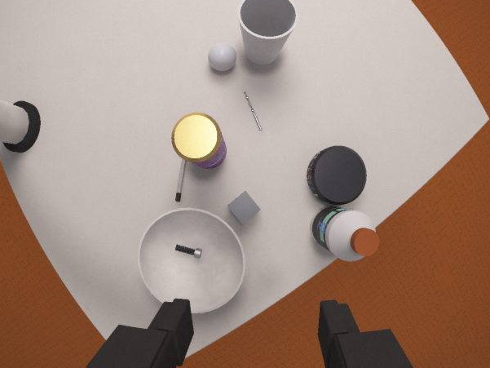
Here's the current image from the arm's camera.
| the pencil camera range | 17 in |
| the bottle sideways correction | right: 4 in |
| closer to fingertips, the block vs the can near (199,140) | the can |
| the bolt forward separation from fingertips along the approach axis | 11 in |
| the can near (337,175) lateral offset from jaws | right: 4 in |
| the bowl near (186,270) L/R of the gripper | left |
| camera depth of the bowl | 17 in |
